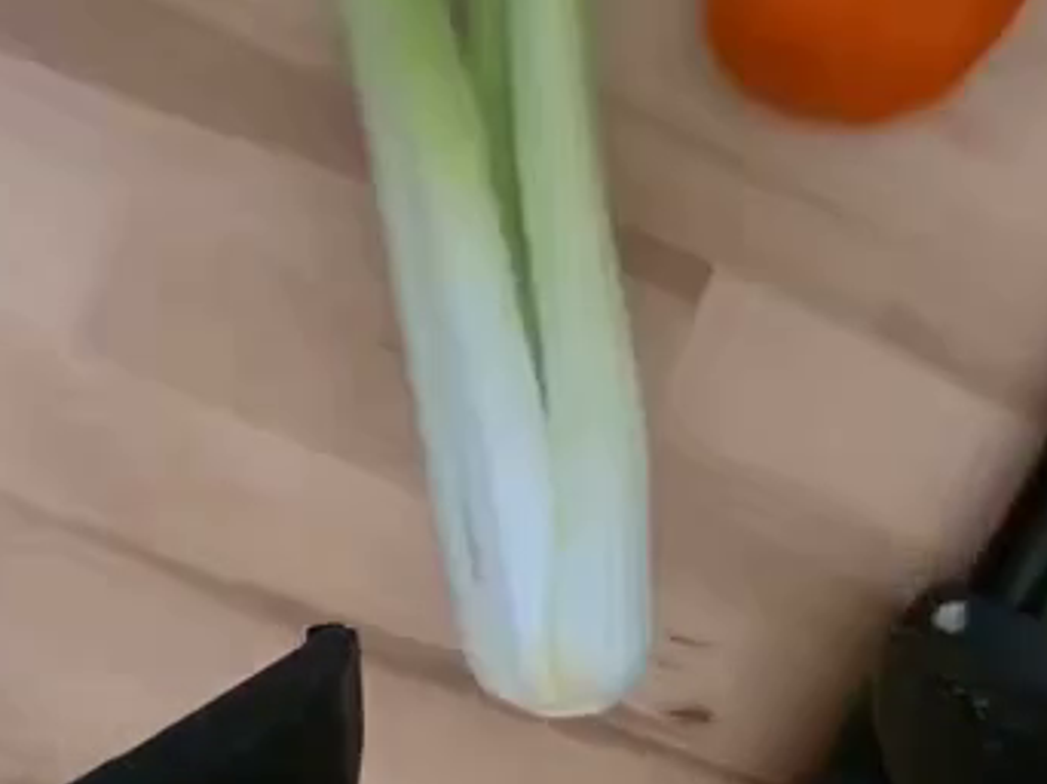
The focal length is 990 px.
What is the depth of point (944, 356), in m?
0.290
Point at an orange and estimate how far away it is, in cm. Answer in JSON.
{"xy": [870, 10], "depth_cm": 21.1}
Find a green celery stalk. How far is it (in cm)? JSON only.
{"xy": [500, 338], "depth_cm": 23.4}
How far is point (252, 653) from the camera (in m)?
0.296
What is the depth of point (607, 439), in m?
0.242
